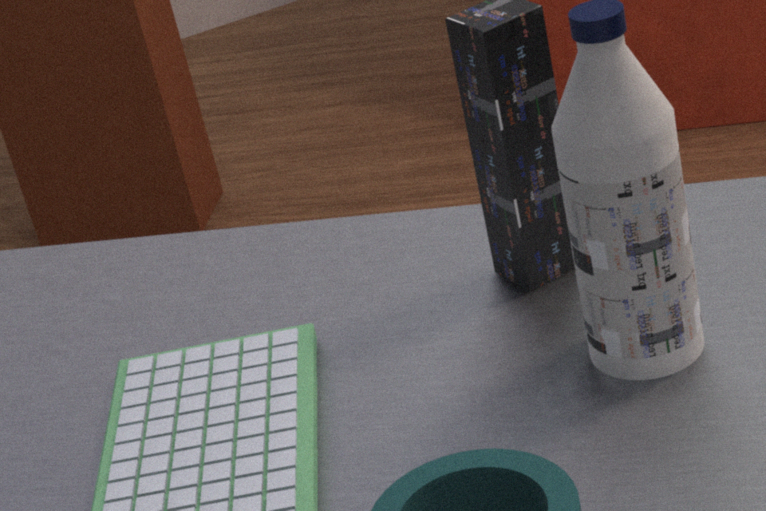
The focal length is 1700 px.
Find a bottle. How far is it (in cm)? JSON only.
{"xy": [625, 205], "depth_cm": 93.6}
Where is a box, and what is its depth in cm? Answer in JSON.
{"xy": [513, 136], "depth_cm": 105.4}
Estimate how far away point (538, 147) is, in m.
1.067
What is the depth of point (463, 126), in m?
3.066
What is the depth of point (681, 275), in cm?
97.0
